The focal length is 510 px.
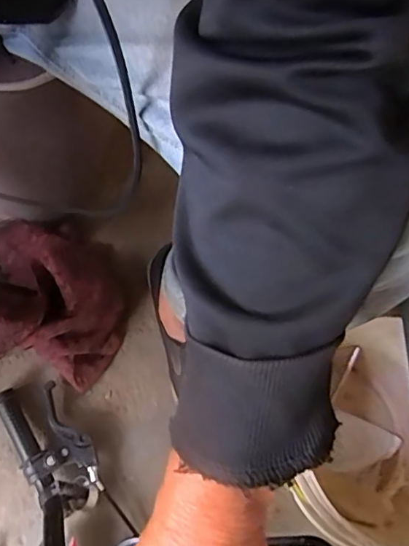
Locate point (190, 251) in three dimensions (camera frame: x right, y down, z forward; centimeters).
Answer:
(-0.7, -1.0, 23.6)

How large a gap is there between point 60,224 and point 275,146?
54.1 centimetres

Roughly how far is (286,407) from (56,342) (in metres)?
0.444

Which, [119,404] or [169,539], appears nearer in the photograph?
[169,539]

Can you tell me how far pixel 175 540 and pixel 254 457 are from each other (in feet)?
0.170

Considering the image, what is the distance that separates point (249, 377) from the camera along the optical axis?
0.218 metres

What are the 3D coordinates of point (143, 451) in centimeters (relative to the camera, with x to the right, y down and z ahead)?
(-7.3, 20.8, 63.0)

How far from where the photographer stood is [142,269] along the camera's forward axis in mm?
712

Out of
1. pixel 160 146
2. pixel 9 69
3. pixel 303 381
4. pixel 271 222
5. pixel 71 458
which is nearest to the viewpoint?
pixel 271 222

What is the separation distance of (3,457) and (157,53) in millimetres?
516

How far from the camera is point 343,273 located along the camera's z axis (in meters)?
0.215

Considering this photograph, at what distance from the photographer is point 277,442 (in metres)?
0.233

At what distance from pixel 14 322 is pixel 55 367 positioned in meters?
0.078

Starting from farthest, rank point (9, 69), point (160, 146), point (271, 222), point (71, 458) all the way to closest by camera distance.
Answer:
point (71, 458), point (9, 69), point (160, 146), point (271, 222)

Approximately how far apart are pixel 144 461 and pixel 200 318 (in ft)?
1.479

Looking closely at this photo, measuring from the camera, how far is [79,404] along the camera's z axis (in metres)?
0.642

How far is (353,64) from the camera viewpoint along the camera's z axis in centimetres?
17.7

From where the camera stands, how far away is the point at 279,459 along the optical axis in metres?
0.234

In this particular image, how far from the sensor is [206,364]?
0.224 m

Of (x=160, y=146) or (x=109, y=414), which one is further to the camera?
(x=109, y=414)

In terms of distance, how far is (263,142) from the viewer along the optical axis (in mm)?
200

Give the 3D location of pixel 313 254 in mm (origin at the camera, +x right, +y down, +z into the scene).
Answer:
(43, -8, 212)

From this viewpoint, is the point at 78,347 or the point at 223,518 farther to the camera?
the point at 78,347
